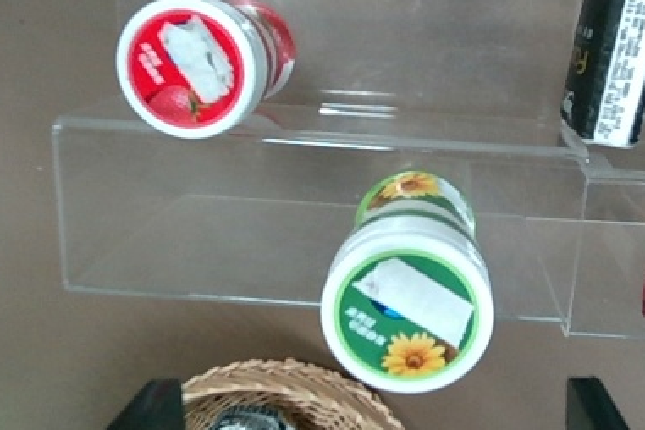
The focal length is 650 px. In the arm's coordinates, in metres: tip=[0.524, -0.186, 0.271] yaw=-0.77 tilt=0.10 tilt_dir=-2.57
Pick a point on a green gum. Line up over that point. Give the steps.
Green gum: at (408, 295)
Where the gripper would land: (391, 297)
Error right in the image ≈ 0.005 m
Error up in the image ≈ 0.001 m
Image right, in the arm's axes = (cos(yaw), sin(yaw)) = (cos(-0.77), sin(-0.77)) = (0.718, -0.696)
Image up, in the arm's axes = (-sin(yaw), cos(yaw)) = (0.696, 0.718)
Move = error right · image right + error up · image up = 0.005 · (0.718, -0.696) + 0.001 · (0.696, 0.718) = (0.004, -0.003) m
Target = tip + move = (0.524, -0.186) + (0.004, -0.003) = (0.528, -0.189) m
Distance to move = √(0.004² + (-0.003)²) = 0.005 m
Lined up before moving (within 0.02 m)? 0.005 < 0.02, so yes
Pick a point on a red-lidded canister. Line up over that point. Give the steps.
Red-lidded canister: at (193, 66)
Where the gripper would land: (391, 297)
Error right in the image ≈ -0.077 m
Error up in the image ≈ 0.068 m
Image right, in the arm's axes = (cos(yaw), sin(yaw)) = (cos(-0.77), sin(-0.77)) = (0.718, -0.696)
Image up, in the arm's axes = (-sin(yaw), cos(yaw)) = (0.696, 0.718)
Move = error right · image right + error up · image up = -0.077 · (0.718, -0.696) + 0.068 · (0.696, 0.718) = (-0.008, 0.102) m
Target = tip + move = (0.524, -0.186) + (-0.008, 0.102) = (0.516, -0.084) m
Distance to move = √((-0.008)² + 0.102²) = 0.102 m
Lined up before moving (within 0.02 m)? 0.102 ≥ 0.02, so no
